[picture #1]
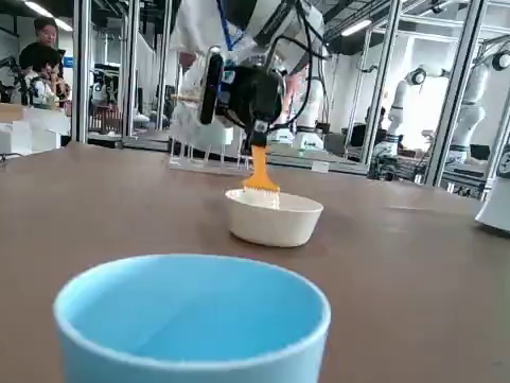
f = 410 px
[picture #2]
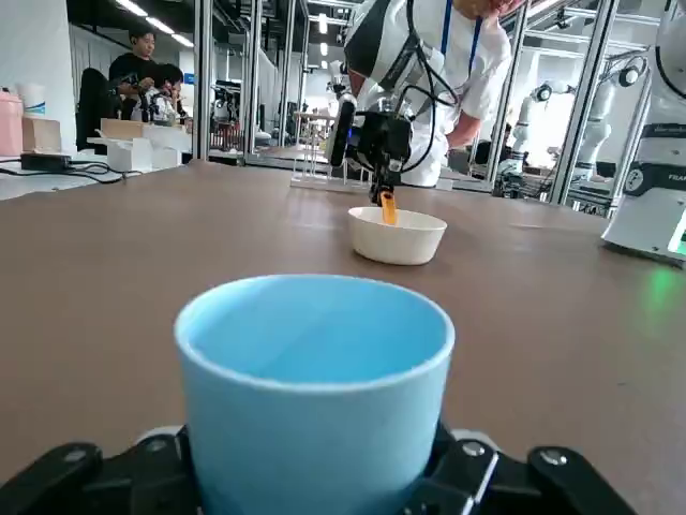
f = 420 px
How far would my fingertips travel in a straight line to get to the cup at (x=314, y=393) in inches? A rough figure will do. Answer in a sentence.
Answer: Distance from the claw tips to the cup at (x=314, y=393) is estimated at 3 in.
